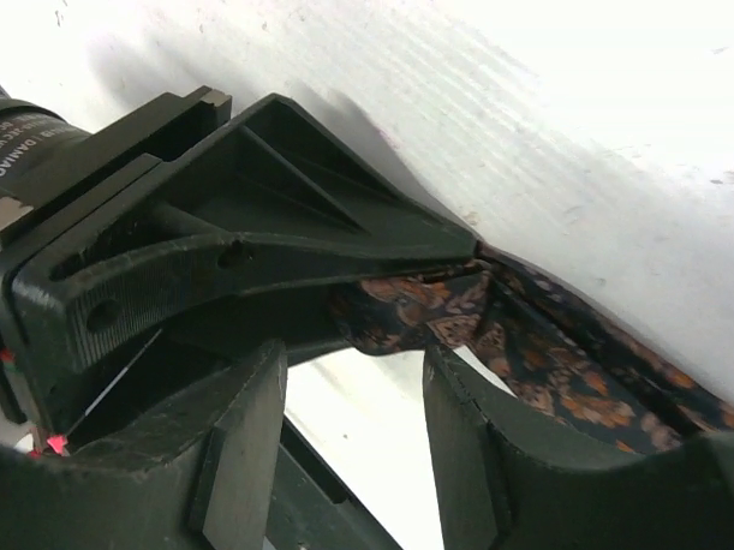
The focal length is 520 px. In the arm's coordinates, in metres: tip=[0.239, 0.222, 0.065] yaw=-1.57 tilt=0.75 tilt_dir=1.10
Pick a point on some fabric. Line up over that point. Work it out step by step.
Fabric: pixel (574, 366)
Spot straight below the gripper: (399, 317)
Offset right in the picture ≈ 0.048 m
Offset up in the picture ≈ -0.011 m
Picture right, in the arm's axes = (cos(yaw), sin(yaw)) = (cos(-1.57), sin(-1.57)) = (0.001, -1.000)
Picture up, in the arm's axes = (-sin(yaw), cos(yaw)) = (1.000, 0.001)
Move = offset right × picture right + offset up × picture up = 0.048 × (0.001, -1.000) + (-0.011) × (1.000, 0.001) = (-0.011, -0.048) m
Target = tip + move = (0.239, 0.222) + (-0.011, -0.048) = (0.228, 0.174) m
Distance to move = √((-0.011)² + (-0.048)²) = 0.049 m
Lined up before the move (within 0.02 m)? 0.049 ≥ 0.02, so no
